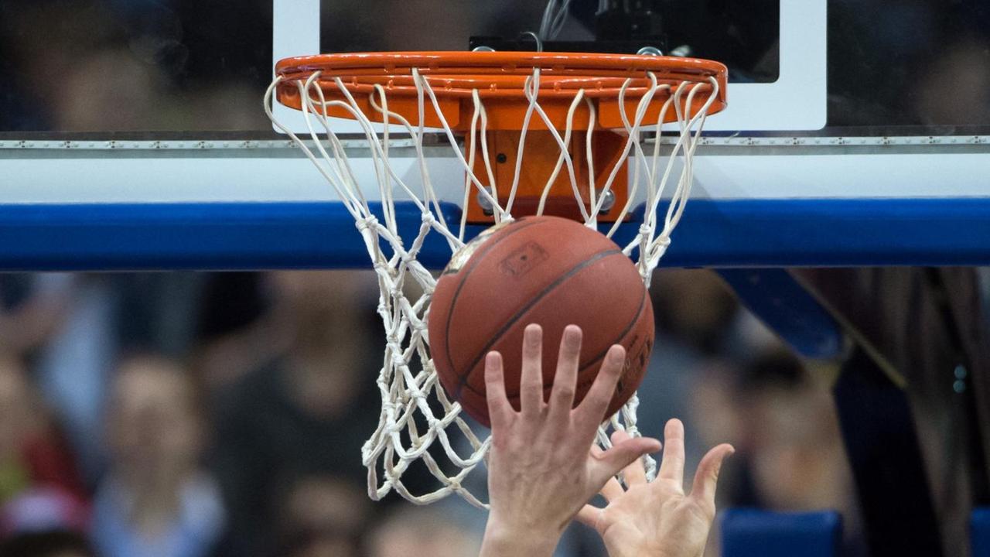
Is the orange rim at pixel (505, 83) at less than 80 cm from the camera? No.
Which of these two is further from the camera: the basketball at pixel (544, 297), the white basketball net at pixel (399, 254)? I'd go with the white basketball net.
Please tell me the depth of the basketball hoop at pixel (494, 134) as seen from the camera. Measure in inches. 70.7 in.
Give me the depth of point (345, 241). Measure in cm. Depth: 190.5 cm.
